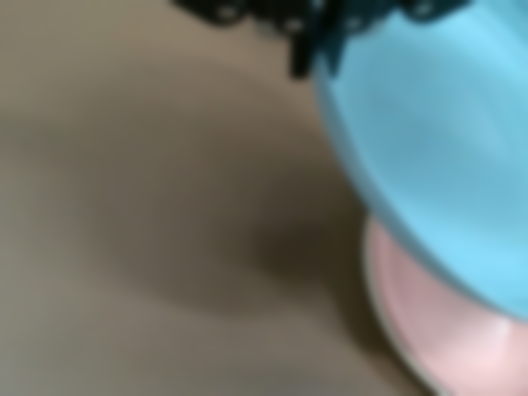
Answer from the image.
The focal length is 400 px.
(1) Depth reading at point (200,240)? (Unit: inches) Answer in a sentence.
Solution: Along the camera's viewing axis, point (200,240) is 10.1 inches out.
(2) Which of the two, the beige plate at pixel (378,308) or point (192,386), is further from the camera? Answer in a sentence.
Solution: Seen from the camera, of the beige plate at pixel (378,308) and point (192,386) the further one is the beige plate at pixel (378,308).
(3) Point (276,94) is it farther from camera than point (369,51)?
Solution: yes
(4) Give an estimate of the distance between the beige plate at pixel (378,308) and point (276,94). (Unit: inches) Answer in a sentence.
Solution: The segment joining the beige plate at pixel (378,308) and point (276,94) has a length of 7.8 inches.
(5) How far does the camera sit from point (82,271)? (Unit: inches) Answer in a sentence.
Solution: Point (82,271) sits 8.7 inches from the camera.
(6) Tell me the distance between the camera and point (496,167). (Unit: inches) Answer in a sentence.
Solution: From where the picture was taken, point (496,167) is about 6.7 inches away.
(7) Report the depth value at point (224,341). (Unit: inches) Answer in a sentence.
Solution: The distance from the camera to point (224,341) comes out to 9.1 inches.
